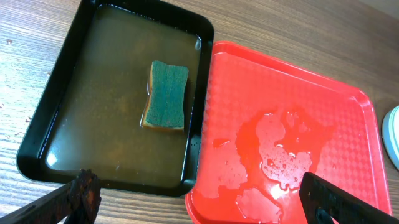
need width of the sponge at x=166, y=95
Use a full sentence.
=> Edge to edge, the sponge at x=166, y=95 spans 4.9 cm.
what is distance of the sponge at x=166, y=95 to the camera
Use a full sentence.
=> The sponge at x=166, y=95 lies at roughly 27.5 cm from the camera.
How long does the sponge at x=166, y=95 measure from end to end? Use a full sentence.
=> In the real world, the longest dimension of the sponge at x=166, y=95 is about 9.0 cm.
